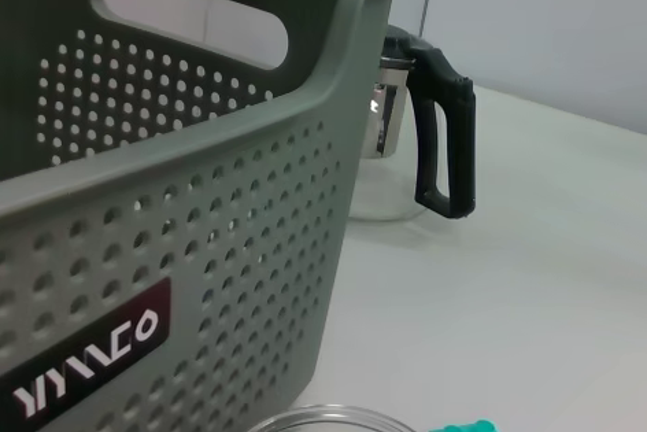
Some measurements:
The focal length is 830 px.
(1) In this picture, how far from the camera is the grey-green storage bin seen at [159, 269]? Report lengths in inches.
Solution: 8.9 in
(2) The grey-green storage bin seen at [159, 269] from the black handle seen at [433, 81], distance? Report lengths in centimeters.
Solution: 32.2 cm
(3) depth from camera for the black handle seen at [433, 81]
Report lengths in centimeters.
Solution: 52.7 cm
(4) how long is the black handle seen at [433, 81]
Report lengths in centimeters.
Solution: 10.7 cm
